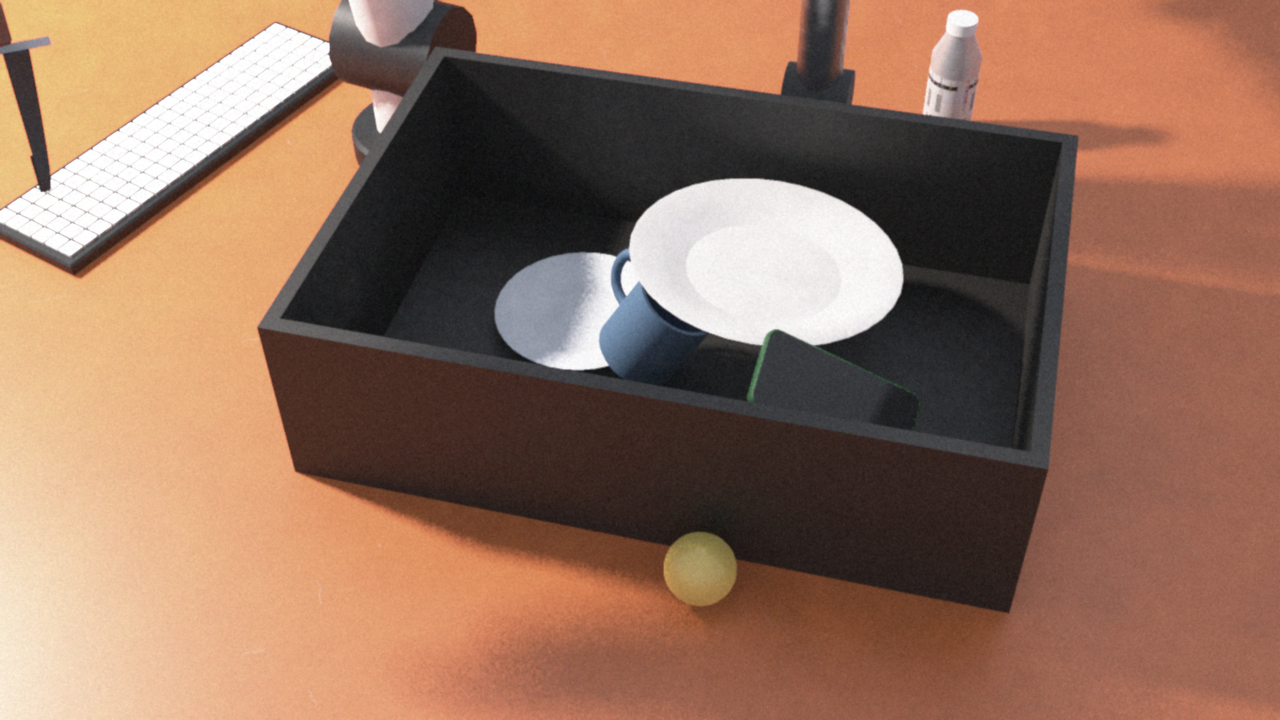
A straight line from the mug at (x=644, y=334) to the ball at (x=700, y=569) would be 23 cm long.
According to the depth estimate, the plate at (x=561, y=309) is 141 cm from the camera.
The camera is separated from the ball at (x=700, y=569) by 114 cm.
